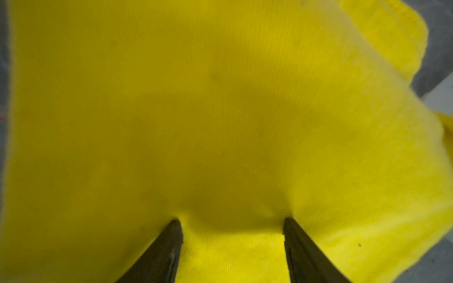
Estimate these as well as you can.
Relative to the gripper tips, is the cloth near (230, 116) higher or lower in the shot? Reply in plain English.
In the shot, the cloth near (230, 116) appears higher than the gripper tips.
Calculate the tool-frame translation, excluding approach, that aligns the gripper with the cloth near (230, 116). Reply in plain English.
It's 0.1 cm right and 5.9 cm up.
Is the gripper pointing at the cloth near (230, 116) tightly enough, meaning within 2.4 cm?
No
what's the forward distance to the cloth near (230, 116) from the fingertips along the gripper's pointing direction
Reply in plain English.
2.1 cm.
